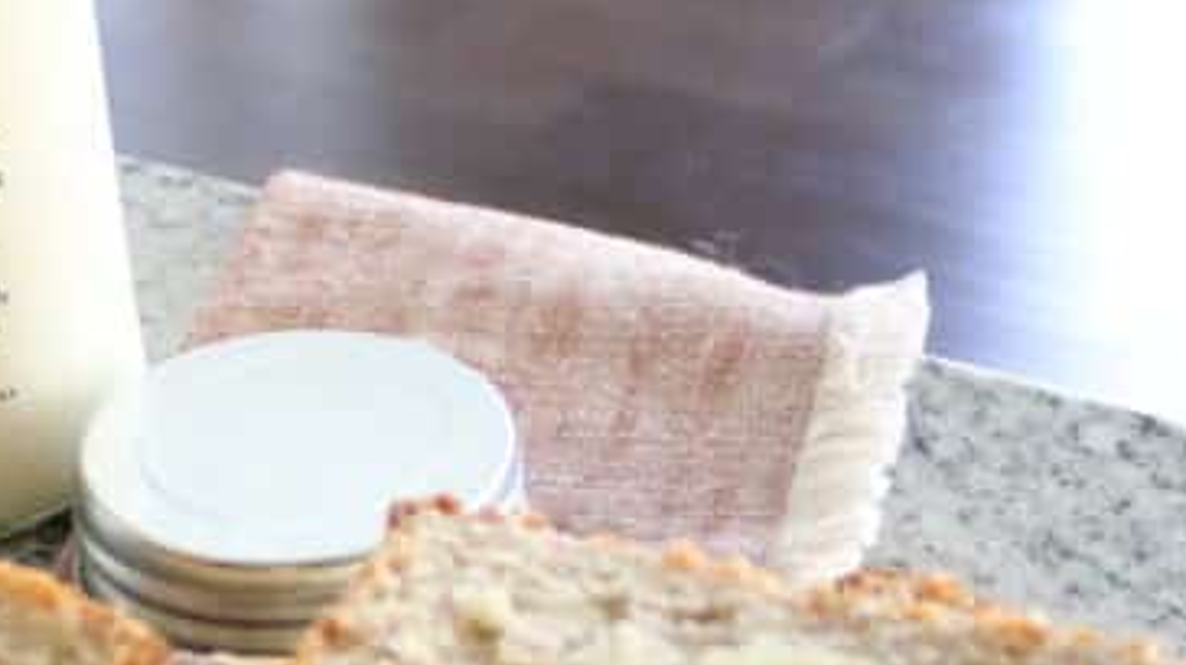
[request] how long is the silver metal lid actually, not in the image
Report lengths in centimetres. Roughly is fine.
[reply] approximately 6 cm
